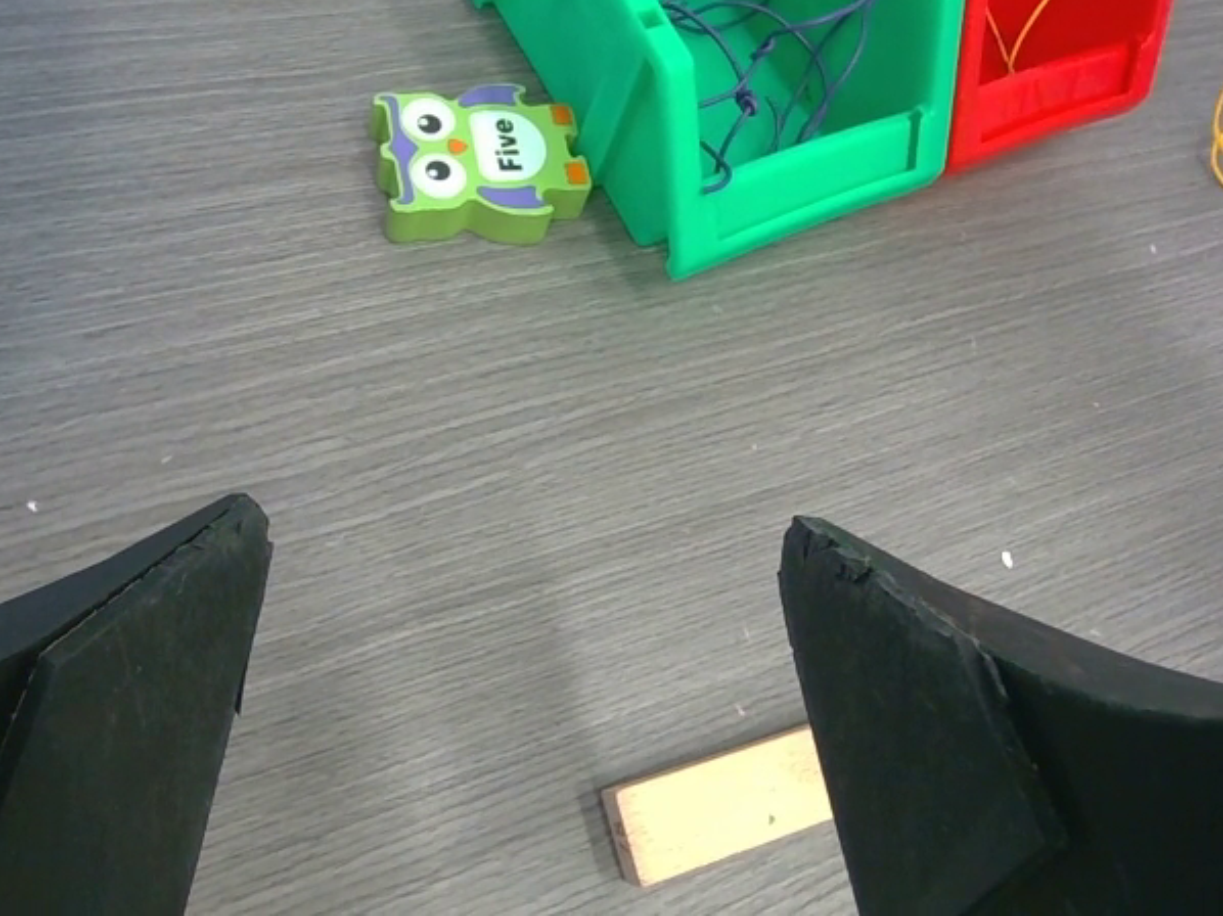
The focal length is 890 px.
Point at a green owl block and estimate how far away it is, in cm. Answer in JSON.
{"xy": [483, 174], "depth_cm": 29.1}
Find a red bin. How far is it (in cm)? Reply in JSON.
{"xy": [1078, 78], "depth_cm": 34.1}
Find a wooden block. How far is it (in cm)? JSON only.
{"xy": [722, 804], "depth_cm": 23.6}
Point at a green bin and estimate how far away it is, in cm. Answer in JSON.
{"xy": [626, 68], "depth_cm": 26.7}
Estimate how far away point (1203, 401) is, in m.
0.346
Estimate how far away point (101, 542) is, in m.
0.241
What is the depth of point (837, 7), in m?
0.332
